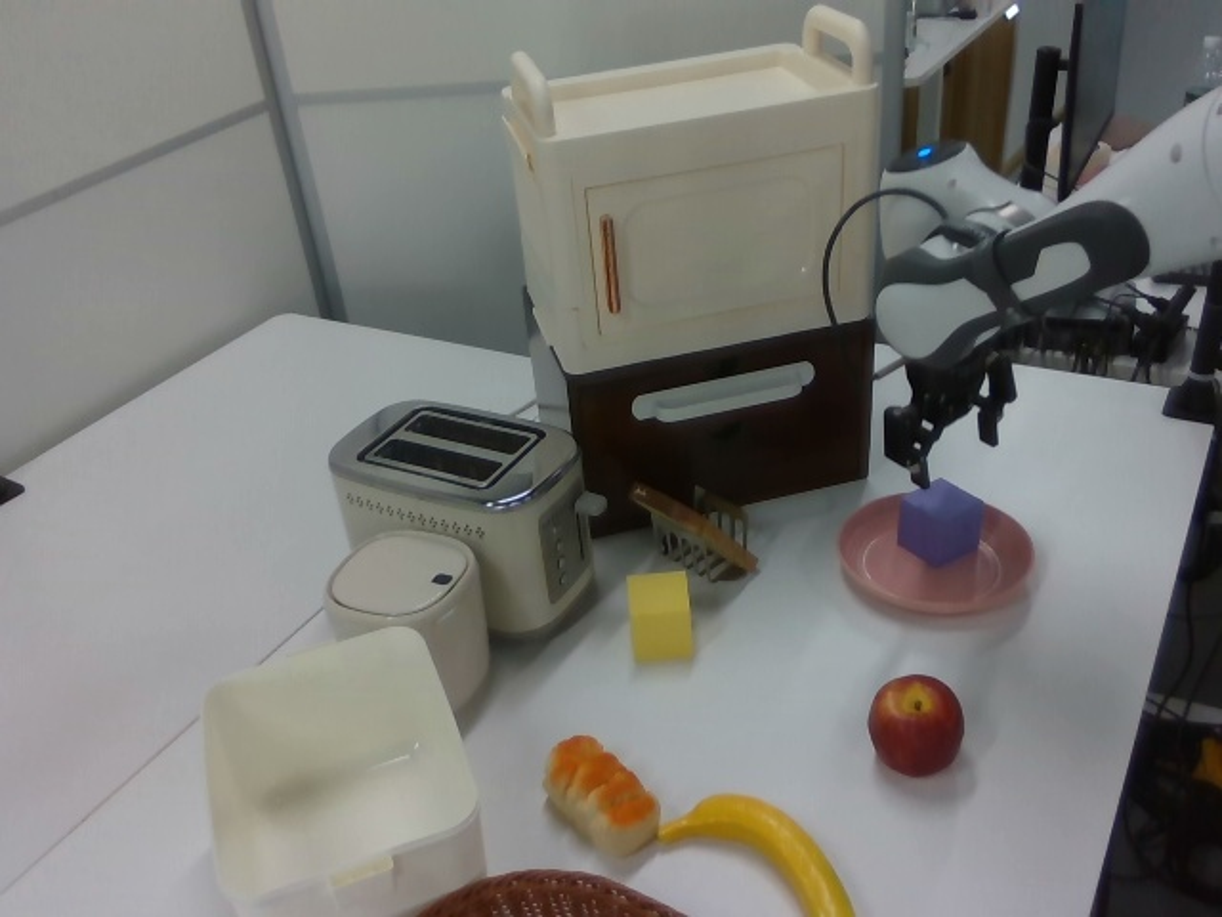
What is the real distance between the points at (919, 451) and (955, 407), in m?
0.055
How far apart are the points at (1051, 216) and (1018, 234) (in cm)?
2.8
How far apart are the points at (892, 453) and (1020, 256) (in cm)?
36.0
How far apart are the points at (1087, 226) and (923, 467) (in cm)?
42.2
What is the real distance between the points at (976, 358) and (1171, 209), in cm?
35.6
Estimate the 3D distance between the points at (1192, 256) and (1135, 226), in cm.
4.4
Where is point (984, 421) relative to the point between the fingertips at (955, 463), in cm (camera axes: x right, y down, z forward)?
2.9, -4.4, -0.3
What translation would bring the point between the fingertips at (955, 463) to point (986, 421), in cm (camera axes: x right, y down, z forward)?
3.0, -4.3, -0.6
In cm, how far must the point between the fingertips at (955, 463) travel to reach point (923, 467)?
5.9
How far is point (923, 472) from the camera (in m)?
1.177
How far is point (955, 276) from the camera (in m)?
0.886
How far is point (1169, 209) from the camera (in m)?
0.753
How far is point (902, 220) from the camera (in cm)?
101.4
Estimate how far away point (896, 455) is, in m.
1.161
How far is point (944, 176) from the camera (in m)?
0.980
